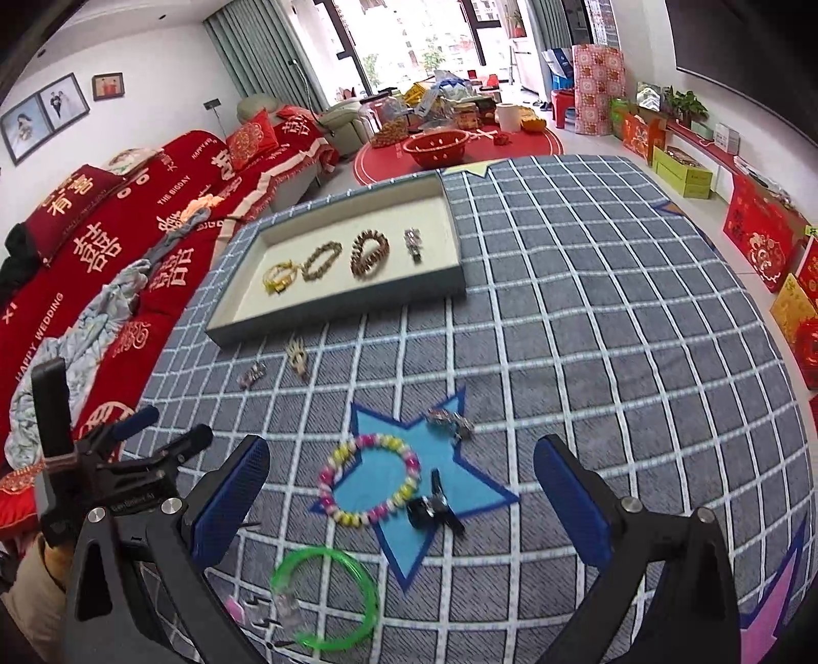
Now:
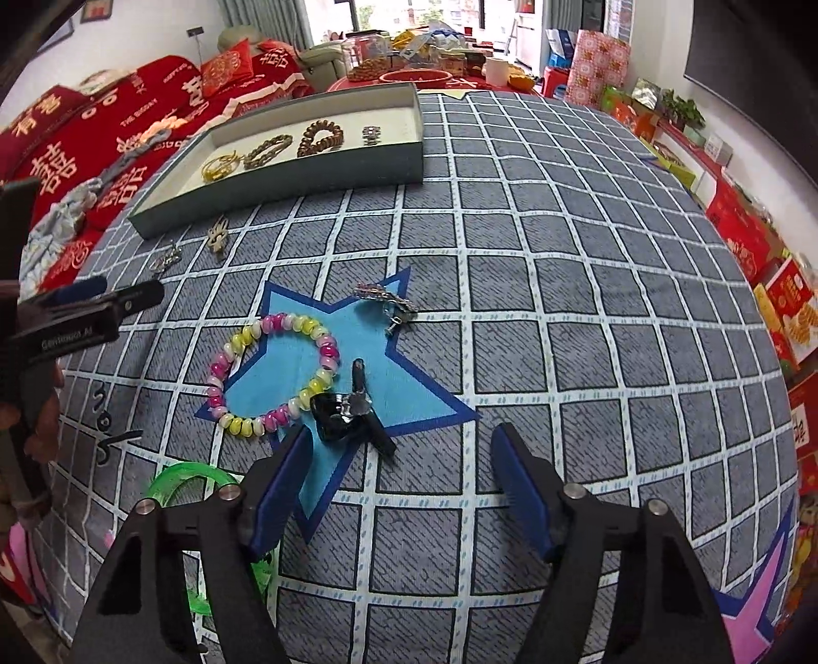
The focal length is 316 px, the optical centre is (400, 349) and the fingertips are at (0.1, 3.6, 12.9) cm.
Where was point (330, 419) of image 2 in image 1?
[418, 512]
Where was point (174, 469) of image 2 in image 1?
[298, 551]
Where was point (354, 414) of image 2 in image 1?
[436, 510]
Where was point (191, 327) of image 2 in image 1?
[292, 440]
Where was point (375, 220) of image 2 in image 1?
[432, 341]
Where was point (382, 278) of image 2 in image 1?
[445, 397]
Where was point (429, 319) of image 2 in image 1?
[483, 430]
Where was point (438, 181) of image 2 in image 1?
[479, 291]
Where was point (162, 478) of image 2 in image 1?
[288, 558]
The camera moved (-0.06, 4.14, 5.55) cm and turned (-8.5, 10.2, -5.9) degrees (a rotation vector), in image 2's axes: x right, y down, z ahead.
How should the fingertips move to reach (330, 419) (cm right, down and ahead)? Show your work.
In image 1: (418, 512)
Lens distortion: too large to triangulate
Depth ≈ 11.8 cm
Right of the camera = (x - centre x) × depth / focal length = (330 - 400) × 11.8 / 316 = -2.6 cm
Down from the camera = (y - centre y) × depth / focal length = (419 - 349) × 11.8 / 316 = 2.6 cm
Offset = (right, down, depth) - fingertips = (-2.6, 2.6, 11.8) - (0.1, 3.6, 12.9) = (-2.7, -1.0, -1.1) cm
Would the fingertips close on that exact spot? maybe
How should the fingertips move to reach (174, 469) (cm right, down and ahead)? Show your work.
In image 1: (298, 551)
Lens distortion: too large to triangulate
Depth ≈ 11.2 cm
Right of the camera ≈ -10.6 cm
Down from the camera ≈ 5.7 cm
Offset = (right, down, depth) - fingertips = (-10.6, 5.7, 11.2) - (0.1, 3.6, 12.9) = (-10.7, 2.1, -1.7) cm
Would the fingertips close on that exact spot? no
